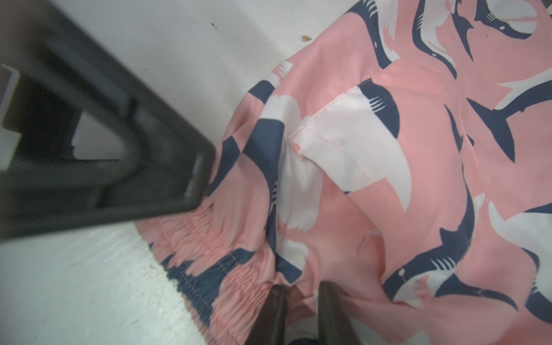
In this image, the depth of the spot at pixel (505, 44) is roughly 18.6 centimeters.
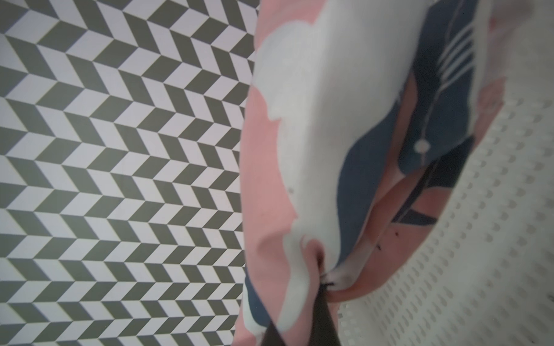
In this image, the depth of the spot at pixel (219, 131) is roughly 24.1 centimeters.
